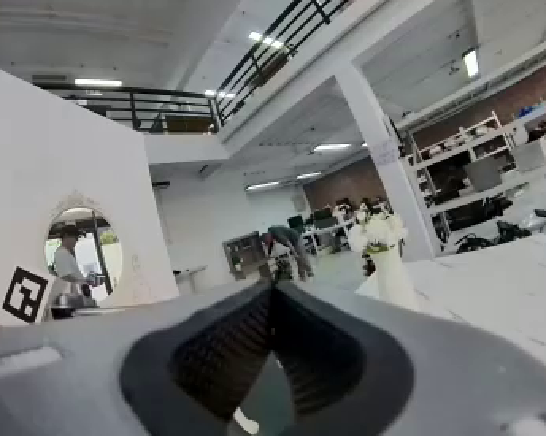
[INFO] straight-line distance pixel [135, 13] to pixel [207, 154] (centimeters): 382
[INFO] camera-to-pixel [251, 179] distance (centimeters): 541
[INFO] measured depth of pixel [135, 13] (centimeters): 352
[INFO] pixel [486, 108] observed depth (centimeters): 429
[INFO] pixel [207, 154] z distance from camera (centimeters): 362
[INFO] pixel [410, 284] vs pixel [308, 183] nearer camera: pixel [410, 284]
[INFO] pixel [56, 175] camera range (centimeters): 115
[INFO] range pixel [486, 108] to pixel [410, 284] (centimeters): 668
